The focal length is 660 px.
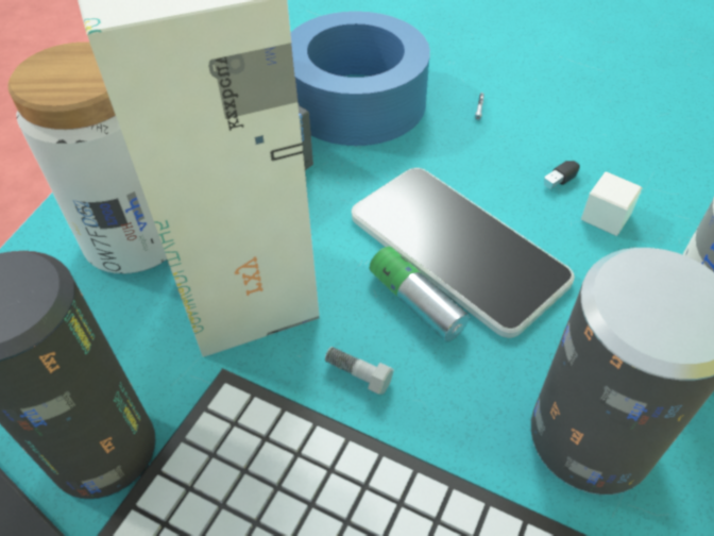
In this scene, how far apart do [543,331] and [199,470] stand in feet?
0.70

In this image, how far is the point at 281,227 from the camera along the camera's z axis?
33.7 centimetres

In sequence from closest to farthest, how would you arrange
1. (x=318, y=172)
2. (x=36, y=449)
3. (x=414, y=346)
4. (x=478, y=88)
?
(x=36, y=449) → (x=414, y=346) → (x=318, y=172) → (x=478, y=88)

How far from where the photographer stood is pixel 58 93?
0.34 metres

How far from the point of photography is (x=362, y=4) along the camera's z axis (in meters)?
0.65

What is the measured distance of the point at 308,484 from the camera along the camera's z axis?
1.061 ft

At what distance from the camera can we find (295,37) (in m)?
0.53

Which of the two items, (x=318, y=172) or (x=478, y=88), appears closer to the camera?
(x=318, y=172)

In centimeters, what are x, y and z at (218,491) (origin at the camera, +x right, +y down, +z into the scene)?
(-6.7, 10.8, 32.2)

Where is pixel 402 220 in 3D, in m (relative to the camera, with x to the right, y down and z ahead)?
(0.031, -0.032, 0.450)

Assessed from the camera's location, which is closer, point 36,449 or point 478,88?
point 36,449

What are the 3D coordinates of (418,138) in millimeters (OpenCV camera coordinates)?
(48, -102, 518)

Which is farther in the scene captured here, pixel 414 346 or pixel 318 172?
pixel 318 172

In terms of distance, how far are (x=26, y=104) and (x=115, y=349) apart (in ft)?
0.47

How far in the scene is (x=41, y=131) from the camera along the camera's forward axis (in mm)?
348

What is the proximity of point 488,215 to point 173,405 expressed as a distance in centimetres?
23.6

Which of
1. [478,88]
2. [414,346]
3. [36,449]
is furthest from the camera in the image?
[478,88]

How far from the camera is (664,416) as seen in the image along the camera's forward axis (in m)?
0.26

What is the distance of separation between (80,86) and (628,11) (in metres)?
0.53

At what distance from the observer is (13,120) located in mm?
1624

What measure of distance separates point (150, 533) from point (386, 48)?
402 mm

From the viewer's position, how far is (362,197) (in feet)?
1.56

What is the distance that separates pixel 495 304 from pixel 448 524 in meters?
0.14
